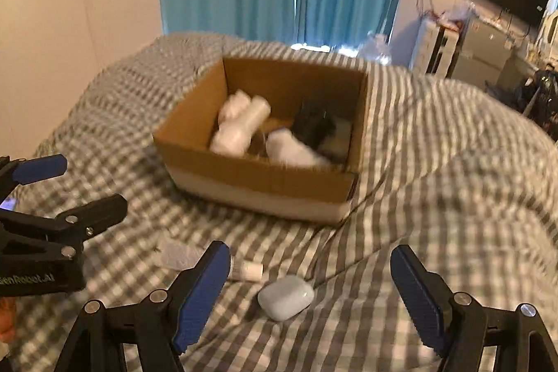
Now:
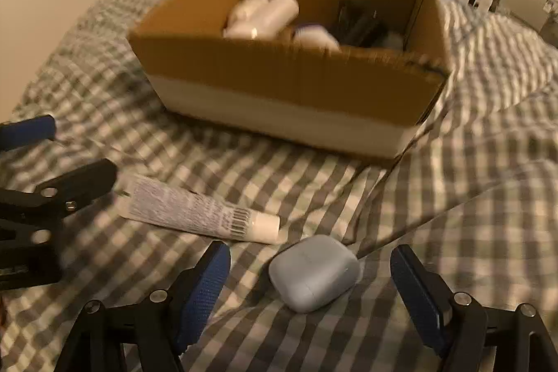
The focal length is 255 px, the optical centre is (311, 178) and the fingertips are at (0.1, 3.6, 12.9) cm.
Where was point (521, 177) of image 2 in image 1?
[425, 228]
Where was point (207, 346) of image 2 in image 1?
[220, 346]
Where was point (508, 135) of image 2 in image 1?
[421, 197]
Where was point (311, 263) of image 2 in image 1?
[284, 291]
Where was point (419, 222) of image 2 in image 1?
[352, 263]
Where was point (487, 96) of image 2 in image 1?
[417, 164]
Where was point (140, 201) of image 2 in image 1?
[170, 255]
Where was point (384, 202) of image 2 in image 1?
[331, 252]
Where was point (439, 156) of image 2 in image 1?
[370, 218]
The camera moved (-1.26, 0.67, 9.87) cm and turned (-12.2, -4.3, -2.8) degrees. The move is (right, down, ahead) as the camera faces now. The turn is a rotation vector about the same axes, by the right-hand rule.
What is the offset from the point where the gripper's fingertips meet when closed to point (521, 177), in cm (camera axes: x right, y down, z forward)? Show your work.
Same point in image 1: (425, 228)
Lens distortion: too large to triangulate
Depth by eye ≈ 12.6 cm
Right of the camera ≈ 14.0 cm
Down from the camera ≈ 0.0 cm
Offset = (right, down, depth) − fingertips = (14.0, 0.0, 12.6) − (0.1, 3.6, 12.9) = (13.9, -3.6, -0.3) cm
Between the fingers? no
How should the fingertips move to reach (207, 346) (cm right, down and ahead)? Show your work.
Same point in image 1: (220, 346)
Lens distortion: too large to triangulate
Depth by eye ≈ 11.5 cm
Right of the camera ≈ -6.0 cm
Down from the camera ≈ 9.8 cm
Offset = (right, down, depth) − fingertips = (-6.0, 9.8, 11.5) − (0.1, 3.6, 12.9) = (-6.1, 6.2, -1.4) cm
Between the fingers? no
